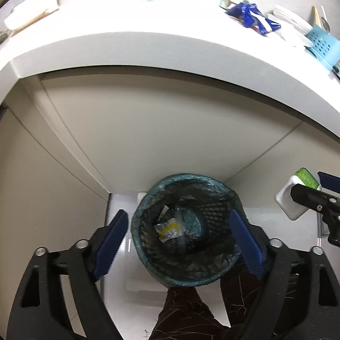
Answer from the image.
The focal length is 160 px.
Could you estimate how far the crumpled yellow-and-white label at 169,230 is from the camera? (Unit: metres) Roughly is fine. The camera is 0.56 metres from the crumpled yellow-and-white label at 169,230.
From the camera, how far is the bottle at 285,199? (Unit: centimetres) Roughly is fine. Its depth is about 14 centimetres.
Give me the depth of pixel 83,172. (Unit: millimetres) Estimated at 451 millimetres.
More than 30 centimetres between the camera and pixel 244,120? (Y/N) N.
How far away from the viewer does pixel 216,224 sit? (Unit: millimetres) Pixel 216,224 sits about 467 millimetres away.
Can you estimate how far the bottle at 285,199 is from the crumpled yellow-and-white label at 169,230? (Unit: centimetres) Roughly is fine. Estimated: 48 centimetres.
